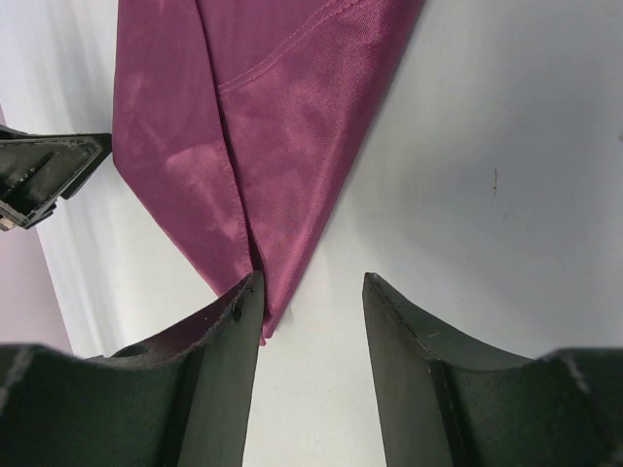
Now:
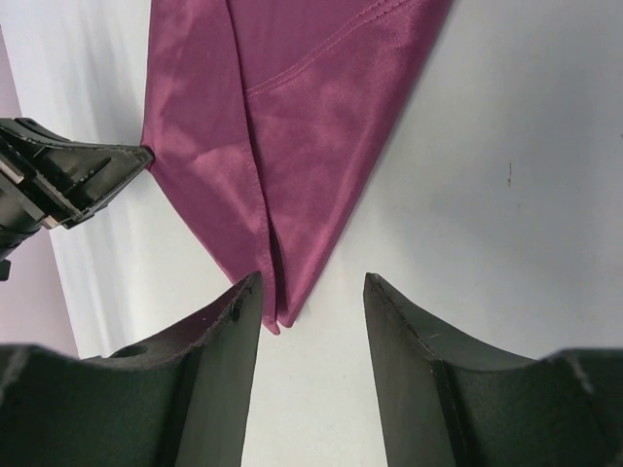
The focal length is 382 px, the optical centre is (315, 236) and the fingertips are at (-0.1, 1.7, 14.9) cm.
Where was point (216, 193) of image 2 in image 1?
[190, 196]
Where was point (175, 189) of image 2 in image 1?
[148, 192]
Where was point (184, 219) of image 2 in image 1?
[161, 223]
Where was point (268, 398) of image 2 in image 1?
[256, 410]
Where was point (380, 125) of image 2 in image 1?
[351, 130]
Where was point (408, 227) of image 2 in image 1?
[385, 238]
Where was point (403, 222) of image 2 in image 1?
[380, 232]
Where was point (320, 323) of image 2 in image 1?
[302, 335]
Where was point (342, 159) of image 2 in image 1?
[314, 165]
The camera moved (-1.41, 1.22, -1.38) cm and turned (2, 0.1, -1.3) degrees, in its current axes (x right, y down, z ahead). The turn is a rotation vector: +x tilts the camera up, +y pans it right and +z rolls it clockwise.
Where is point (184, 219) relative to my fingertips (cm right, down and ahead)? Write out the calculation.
In image 1: (161, 223)
Lens distortion: small
With the camera's turn undone = (161, 223) rotated by (-2, -0.1, 1.3) degrees = (161, 233)
Shift in x = 161 - 184 = -23 px
Pixels from centre = 161 - 315 = -154 px
Depth = (focal length × move right - pixels from centre × move ahead) / shift = (382 × (-1.41) - (-154) × (-1.38)) / (-23) = (-538.62 - 212.52) / (-23) = -751.14 / (-23) = 32.7 cm
Right of the camera = (x - centre x) × depth / focal length = (184 - 315) × 32.7 / 382 = -11.2 cm
Down from the camera = (y - centre y) × depth / focal length = (219 - 236) × 32.7 / 382 = -1.5 cm
From the fingertips = (right, down, depth) - fingertips = (-11.2, -1.5, 32.7) - (-0.1, 1.7, 14.9) = (-11.1, -3.2, 17.8) cm
Would the fingertips close on that exact spot? no
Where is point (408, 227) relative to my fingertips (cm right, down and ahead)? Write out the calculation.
In image 1: (385, 238)
Lens distortion: small
With the camera's turn undone = (385, 238) rotated by (-2, -0.1, 1.3) degrees = (384, 253)
Shift in y = 253 - 227 = 26 px
Pixels from centre = 253 - 236 = 17 px
Depth = (focal length × move down - pixels from centre × move ahead) / shift = (382 × 1.22 - 17 × (-1.38)) / 26 = (466.04 - (-23.46)) / 26 = 489.5 / 26 = 18.8 cm
Right of the camera = (x - centre x) × depth / focal length = (408 - 315) × 18.8 / 382 = 4.6 cm
Down from the camera = (y - centre y) × depth / focal length = (227 - 236) × 18.8 / 382 = -0.4 cm
From the fingertips = (right, down, depth) - fingertips = (4.6, -0.4, 18.8) - (-0.1, 1.7, 14.9) = (4.7, -2.1, 3.9) cm
Would the fingertips close on that exact spot? no
